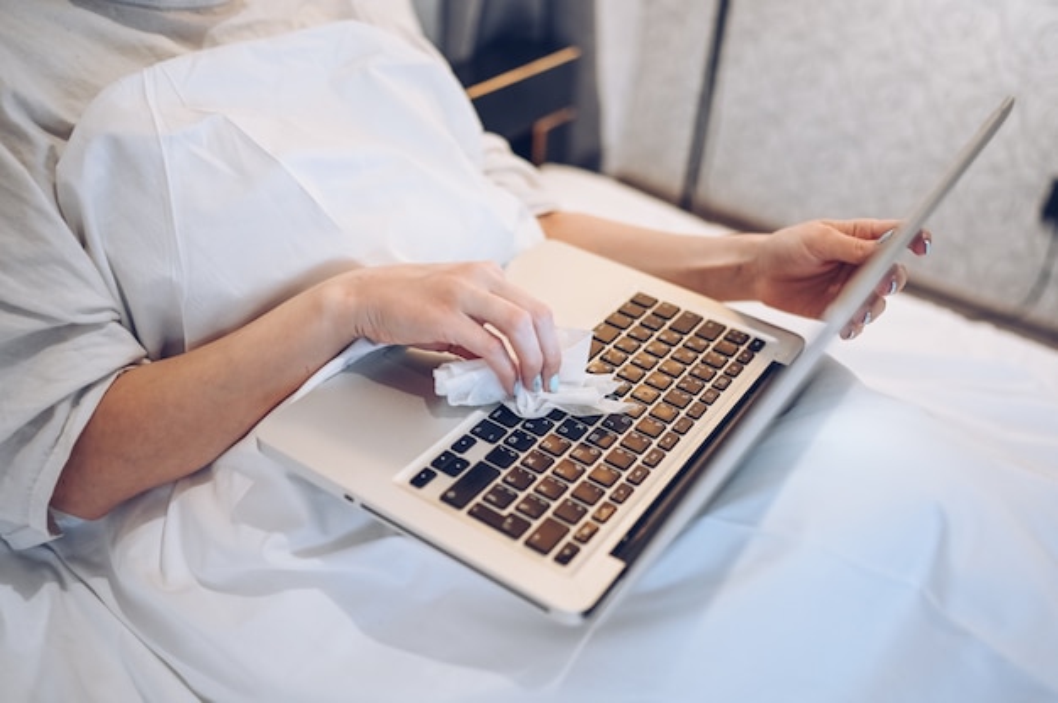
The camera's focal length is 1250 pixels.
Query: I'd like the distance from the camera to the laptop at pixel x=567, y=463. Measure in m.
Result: 0.642 m
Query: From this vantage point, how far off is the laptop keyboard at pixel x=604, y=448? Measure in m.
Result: 0.654 m
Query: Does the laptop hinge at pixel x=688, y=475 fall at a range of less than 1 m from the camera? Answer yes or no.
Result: yes
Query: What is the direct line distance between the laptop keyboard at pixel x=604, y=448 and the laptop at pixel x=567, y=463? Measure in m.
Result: 0.024 m
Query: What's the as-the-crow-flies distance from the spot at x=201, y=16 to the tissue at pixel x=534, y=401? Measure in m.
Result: 0.336 m
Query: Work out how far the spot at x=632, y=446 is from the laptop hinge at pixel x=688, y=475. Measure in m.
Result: 0.033 m
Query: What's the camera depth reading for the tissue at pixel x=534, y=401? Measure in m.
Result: 0.660 m
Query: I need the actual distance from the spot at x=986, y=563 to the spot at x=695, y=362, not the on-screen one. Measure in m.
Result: 0.191 m
